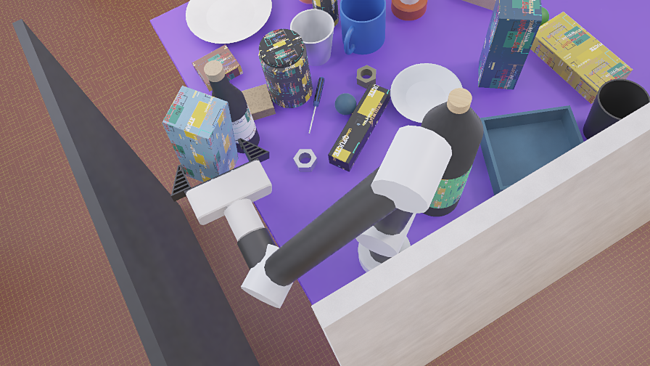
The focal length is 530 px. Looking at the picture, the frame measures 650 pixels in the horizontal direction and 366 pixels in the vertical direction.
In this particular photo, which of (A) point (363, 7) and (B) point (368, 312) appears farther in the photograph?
(A) point (363, 7)

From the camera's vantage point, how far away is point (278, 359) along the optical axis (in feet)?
5.50

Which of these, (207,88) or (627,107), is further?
(207,88)

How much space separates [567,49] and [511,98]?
142 mm

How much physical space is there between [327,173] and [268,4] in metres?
0.43

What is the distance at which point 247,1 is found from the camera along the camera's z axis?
120.5cm

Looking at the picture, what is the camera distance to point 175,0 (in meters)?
2.37

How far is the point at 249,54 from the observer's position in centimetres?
114.5

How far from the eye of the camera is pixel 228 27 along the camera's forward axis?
3.858 ft

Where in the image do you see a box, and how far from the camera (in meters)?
(359, 127), 1.003 meters

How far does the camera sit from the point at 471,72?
1.08m

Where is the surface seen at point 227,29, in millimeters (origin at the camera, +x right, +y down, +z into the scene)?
(-216, -340, 1175)

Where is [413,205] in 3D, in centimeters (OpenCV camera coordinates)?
(9.9, 2.6, 59.2)

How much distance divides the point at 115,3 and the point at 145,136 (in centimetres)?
74.0

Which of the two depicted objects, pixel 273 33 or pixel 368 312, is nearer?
pixel 368 312

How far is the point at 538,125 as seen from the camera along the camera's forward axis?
101.0cm

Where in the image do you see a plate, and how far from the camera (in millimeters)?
[422, 89], 1065 millimeters

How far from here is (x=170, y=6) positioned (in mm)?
2360

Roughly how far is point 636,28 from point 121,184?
3.678 ft
